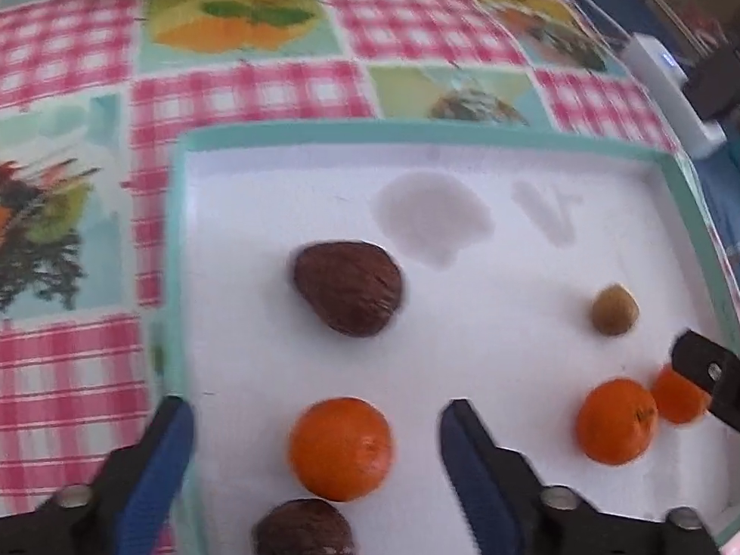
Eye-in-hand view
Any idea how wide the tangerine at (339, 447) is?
3.4 centimetres

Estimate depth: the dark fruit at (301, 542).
12.6 centimetres

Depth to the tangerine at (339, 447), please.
13.8 centimetres

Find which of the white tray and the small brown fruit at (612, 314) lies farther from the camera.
the white tray

